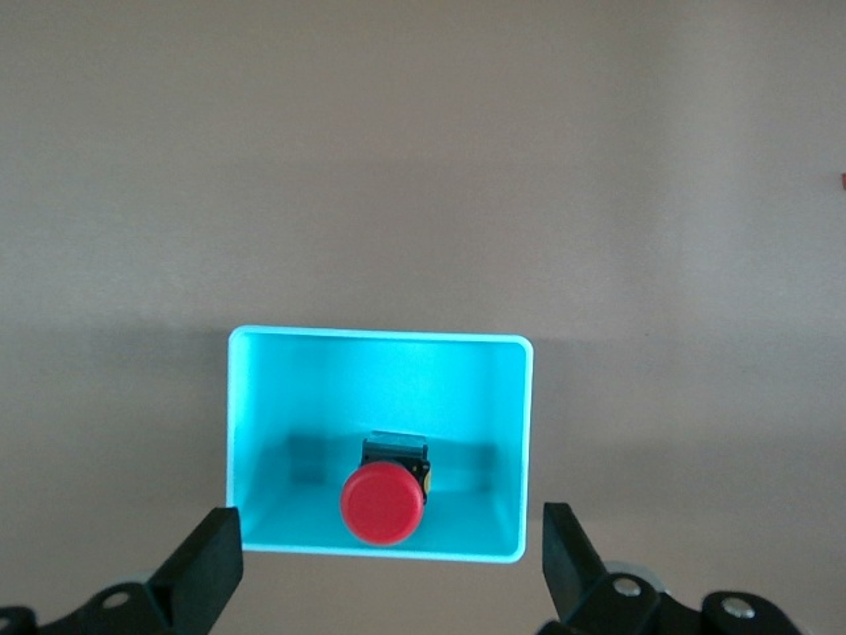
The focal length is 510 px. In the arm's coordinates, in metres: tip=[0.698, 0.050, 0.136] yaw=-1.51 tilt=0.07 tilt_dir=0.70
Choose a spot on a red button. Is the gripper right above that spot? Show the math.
Red button: pixel (385, 502)
Where the gripper would land: (420, 417)
Offset right in the picture ~ -0.012 m
Offset up in the picture ~ -0.020 m
Picture right, in the arm's axes = (cos(yaw), sin(yaw)) = (cos(-1.51), sin(-1.51)) = (0.061, -0.998)
Picture up, in the arm's axes = (-sin(yaw), cos(yaw)) = (0.998, 0.061)
Move = offset right * picture right + offset up * picture up = -0.012 * (0.061, -0.998) + (-0.020) * (0.998, 0.061) = (-0.021, 0.011) m
Target = tip + move = (0.698, 0.050) + (-0.021, 0.011) = (0.677, 0.061) m
Length of the move = sqrt((-0.021)**2 + 0.011**2) = 0.024 m
Lined up (within 0.02 m)? 0.024 >= 0.02, so no
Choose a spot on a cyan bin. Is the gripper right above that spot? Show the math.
Cyan bin: pixel (247, 437)
Where the gripper would land: (420, 417)
Offset right in the picture ~ -0.083 m
Offset up in the picture ~ 0.004 m
Picture right, in the arm's axes = (cos(yaw), sin(yaw)) = (cos(-1.51), sin(-1.51)) = (0.061, -0.998)
Picture up, in the arm's axes = (-sin(yaw), cos(yaw)) = (0.998, 0.061)
Move = offset right * picture right + offset up * picture up = -0.083 * (0.061, -0.998) + 0.004 * (0.998, 0.061) = (-0.001, 0.083) m
Target = tip + move = (0.698, 0.050) + (-0.001, 0.083) = (0.697, 0.133) m
Length of the move = sqrt((-0.001)**2 + 0.083**2) = 0.083 m
Lined up (within 0.02 m)? 0.083 >= 0.02, so no
